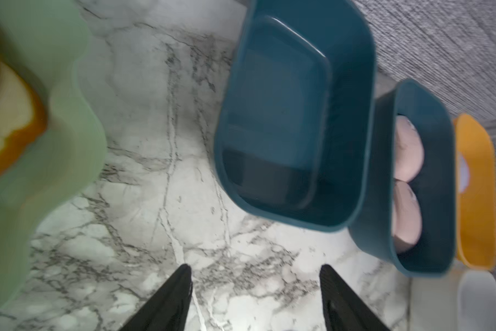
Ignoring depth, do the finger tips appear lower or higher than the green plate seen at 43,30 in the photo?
lower
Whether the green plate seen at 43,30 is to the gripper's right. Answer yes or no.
no
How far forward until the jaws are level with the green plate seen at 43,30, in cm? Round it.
7 cm
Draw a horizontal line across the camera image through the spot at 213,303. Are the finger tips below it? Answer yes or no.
no
